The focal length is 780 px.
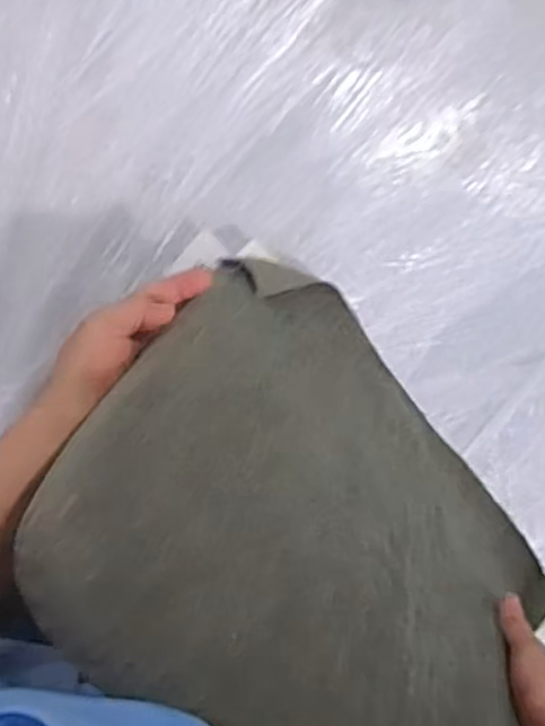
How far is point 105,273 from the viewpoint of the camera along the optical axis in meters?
0.71

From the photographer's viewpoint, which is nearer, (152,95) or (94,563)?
(94,563)

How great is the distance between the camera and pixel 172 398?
1.570 feet

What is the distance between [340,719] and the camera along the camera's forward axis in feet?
1.37

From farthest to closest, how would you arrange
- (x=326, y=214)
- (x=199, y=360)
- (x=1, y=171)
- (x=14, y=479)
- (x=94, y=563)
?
(x=326, y=214) > (x=1, y=171) > (x=199, y=360) > (x=14, y=479) > (x=94, y=563)

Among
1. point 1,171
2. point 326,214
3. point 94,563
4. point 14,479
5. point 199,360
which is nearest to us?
point 94,563

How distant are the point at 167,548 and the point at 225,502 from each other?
0.219 feet

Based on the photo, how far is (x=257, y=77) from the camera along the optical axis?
72.5 cm

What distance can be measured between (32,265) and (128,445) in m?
0.33

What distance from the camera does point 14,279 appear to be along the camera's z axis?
69.2 cm

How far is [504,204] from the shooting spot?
0.77m

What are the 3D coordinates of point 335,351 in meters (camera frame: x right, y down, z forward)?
(0.054, -0.009, 0.686)

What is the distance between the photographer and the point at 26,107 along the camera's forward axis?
0.67m

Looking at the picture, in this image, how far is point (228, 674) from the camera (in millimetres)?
373

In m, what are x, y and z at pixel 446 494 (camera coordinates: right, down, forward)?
(0.157, 0.120, 0.718)

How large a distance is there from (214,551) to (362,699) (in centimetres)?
12.8

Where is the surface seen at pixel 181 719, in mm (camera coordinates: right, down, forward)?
(-42, 164, 345)

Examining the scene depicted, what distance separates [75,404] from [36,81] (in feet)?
1.12

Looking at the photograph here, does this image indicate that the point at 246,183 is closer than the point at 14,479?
No

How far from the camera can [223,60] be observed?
71.9cm

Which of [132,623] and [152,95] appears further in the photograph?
[152,95]

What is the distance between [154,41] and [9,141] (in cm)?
15.6

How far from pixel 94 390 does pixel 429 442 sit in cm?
37.5
